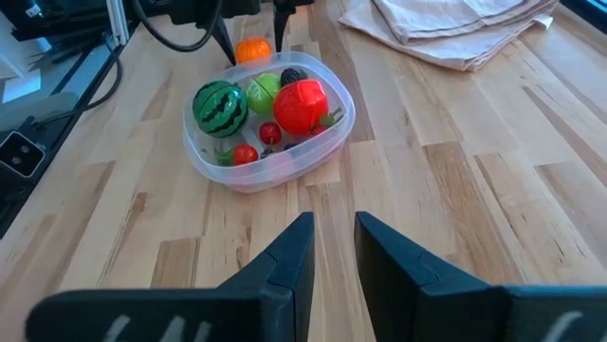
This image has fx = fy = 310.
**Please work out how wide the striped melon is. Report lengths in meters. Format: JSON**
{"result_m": 0.054}

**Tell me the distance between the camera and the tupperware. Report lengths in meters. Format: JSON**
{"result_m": 0.265}

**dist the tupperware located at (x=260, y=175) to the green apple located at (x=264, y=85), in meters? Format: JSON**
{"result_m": 0.115}

